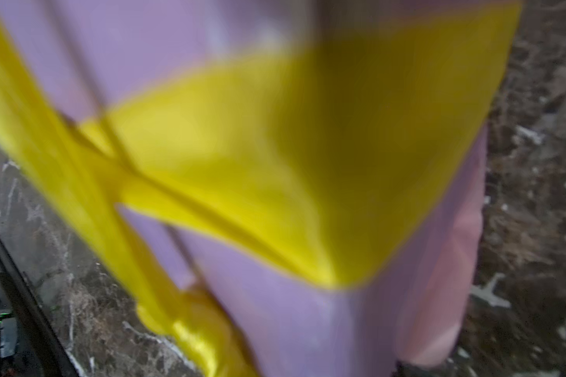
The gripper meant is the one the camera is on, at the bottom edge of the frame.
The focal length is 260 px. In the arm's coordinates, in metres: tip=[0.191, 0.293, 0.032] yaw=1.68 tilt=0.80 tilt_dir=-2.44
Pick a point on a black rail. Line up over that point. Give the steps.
Black rail: at (40, 341)
Spot straight below the gripper: (340, 342)
Error right in the image ≈ -0.303 m
Error up in the image ≈ -0.041 m
Image right, in the arm's axes = (cos(yaw), sin(yaw)) = (cos(1.68), sin(1.68)) = (-0.109, 0.994)
Image up, in the arm's axes = (-sin(yaw), cos(yaw)) = (-0.994, -0.109)
Move = error right × image right + error up × image up = -0.303 × (-0.109, 0.994) + (-0.041) × (-0.994, -0.109) = (0.074, -0.297) m
Goal = tip + move = (0.191, 0.293) + (0.074, -0.297) = (0.265, -0.004) m
Distance to move = √(0.074² + (-0.297)²) = 0.306 m
Lined up to begin with (within 0.02 m)? 0.306 ≥ 0.02, so no
